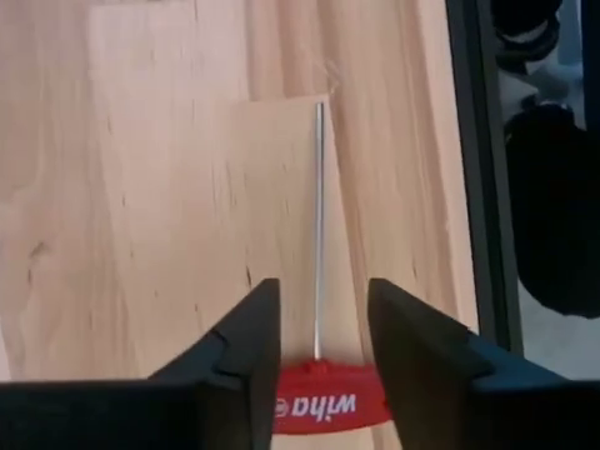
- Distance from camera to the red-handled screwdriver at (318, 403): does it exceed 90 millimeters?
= yes
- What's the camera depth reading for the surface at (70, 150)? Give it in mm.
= 141
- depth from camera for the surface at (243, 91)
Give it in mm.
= 152
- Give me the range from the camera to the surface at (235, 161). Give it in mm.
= 152
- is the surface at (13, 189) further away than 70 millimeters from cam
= yes
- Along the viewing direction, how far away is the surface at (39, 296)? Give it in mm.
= 141
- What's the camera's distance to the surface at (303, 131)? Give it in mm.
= 157
